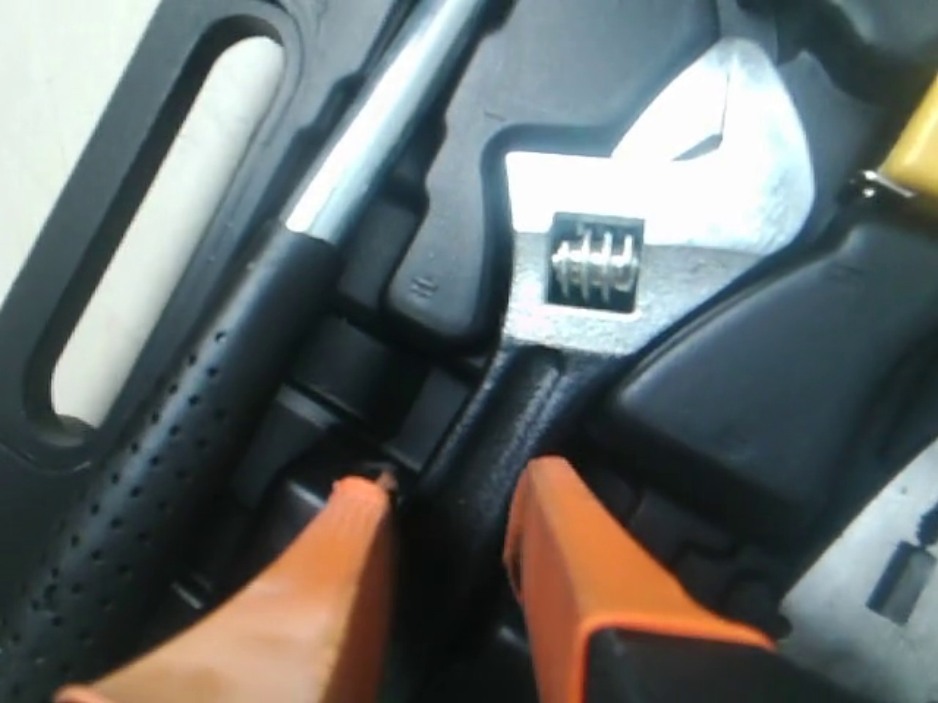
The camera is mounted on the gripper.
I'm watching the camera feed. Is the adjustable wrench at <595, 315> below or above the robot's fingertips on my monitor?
Above
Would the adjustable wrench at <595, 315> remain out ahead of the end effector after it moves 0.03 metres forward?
No
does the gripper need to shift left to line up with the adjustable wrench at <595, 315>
No
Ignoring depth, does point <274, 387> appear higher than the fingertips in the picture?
Yes
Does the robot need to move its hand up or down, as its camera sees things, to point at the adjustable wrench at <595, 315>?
Up
